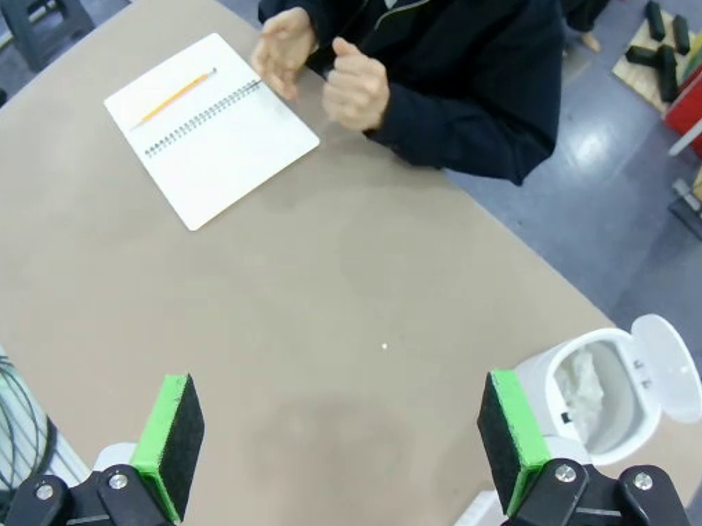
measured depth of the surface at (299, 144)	26.4 in
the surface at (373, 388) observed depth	22.5 in
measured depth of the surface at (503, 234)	25.3 in
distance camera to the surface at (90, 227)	24.4 in
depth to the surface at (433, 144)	23.9 in
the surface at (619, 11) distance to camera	81.5 in
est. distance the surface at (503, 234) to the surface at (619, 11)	87.2 in
